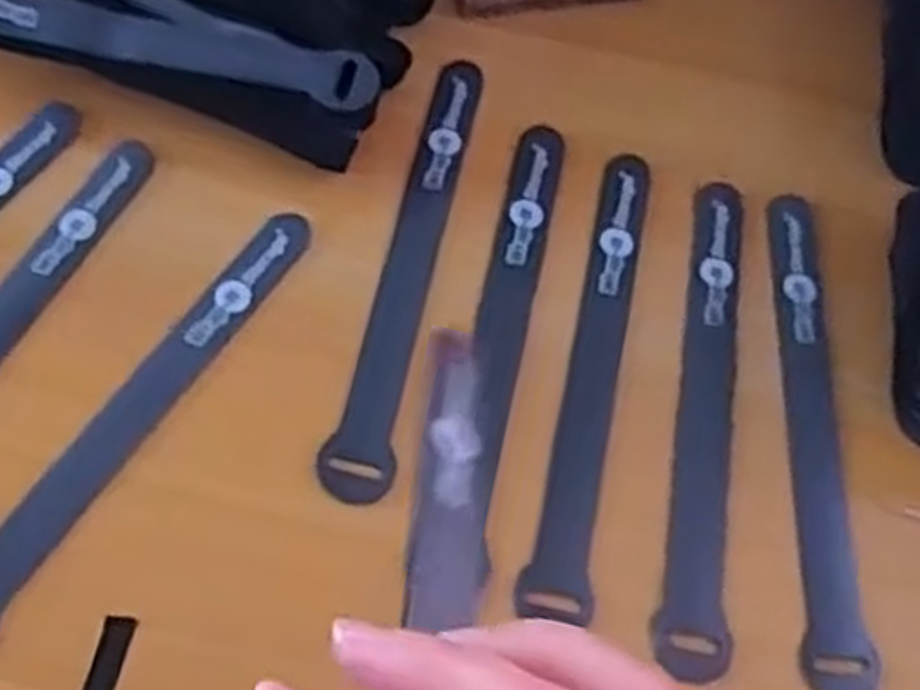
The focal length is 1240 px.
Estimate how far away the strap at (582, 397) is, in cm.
45.4
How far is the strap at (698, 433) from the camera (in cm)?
45.3
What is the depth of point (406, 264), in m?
0.461
